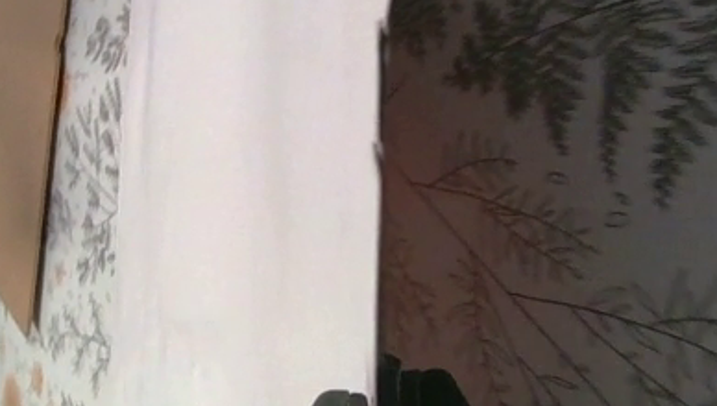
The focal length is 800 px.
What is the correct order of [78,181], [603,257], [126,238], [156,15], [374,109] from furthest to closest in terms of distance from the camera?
[78,181] > [126,238] > [156,15] > [374,109] > [603,257]

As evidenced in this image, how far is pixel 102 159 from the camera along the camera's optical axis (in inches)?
14.51

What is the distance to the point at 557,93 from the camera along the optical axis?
168 mm

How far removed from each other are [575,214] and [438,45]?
2.24 inches

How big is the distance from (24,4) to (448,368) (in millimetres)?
374

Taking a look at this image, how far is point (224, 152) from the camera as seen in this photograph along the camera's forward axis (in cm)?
26.7

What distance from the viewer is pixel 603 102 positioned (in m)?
0.159

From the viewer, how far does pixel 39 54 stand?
0.435 m

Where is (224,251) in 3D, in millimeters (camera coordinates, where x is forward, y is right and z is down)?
(266, -45, 16)

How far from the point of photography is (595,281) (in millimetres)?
162

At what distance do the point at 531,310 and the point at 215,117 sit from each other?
141 millimetres

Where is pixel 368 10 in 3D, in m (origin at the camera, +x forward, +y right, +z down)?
(0.208, 0.003, -0.051)

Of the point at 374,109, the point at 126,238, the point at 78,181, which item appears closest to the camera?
the point at 374,109

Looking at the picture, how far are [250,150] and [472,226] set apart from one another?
9.2cm

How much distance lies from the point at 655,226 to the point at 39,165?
1.201ft

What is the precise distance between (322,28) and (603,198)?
100 mm

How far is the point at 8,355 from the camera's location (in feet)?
1.617

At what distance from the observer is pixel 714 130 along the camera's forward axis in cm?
14.1

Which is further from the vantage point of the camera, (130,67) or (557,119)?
(130,67)

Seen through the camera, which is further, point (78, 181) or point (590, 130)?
point (78, 181)

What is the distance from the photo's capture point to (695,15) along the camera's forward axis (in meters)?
0.143

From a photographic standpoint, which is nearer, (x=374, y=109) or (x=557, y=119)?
(x=557, y=119)

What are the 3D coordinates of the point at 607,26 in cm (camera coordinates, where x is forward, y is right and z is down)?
(15.8, 5.0, -3.6)
